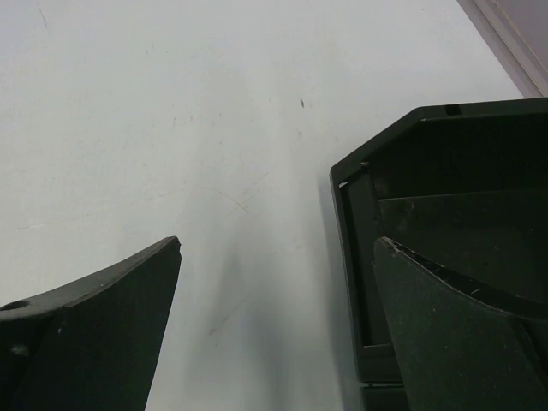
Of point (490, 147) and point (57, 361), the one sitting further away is point (490, 147).
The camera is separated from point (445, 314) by 3.4 inches.
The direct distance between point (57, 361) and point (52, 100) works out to 12.0 inches.
